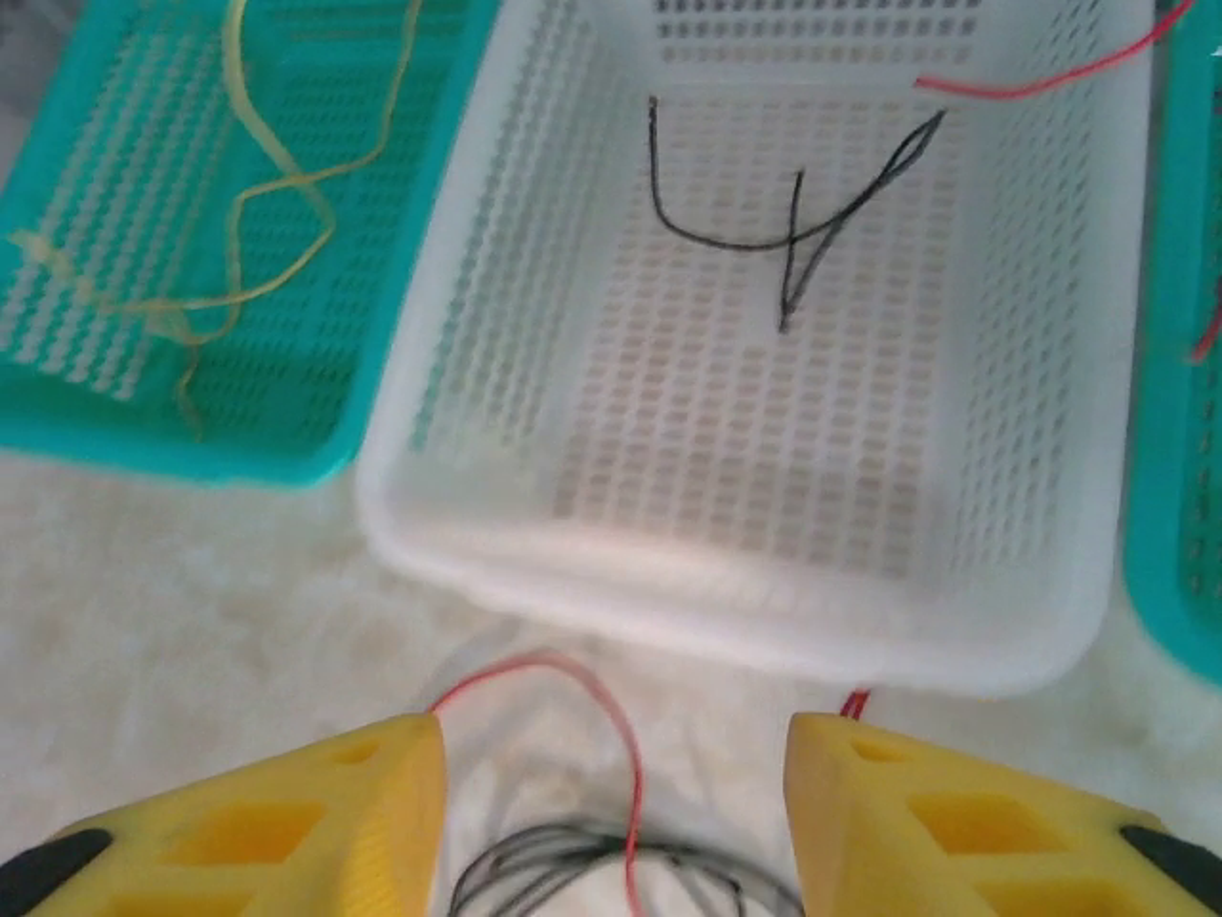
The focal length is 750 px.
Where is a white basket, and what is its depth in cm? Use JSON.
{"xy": [764, 640], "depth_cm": 24.1}
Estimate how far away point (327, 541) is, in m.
0.41
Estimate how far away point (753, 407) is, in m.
0.37
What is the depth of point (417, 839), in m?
0.08
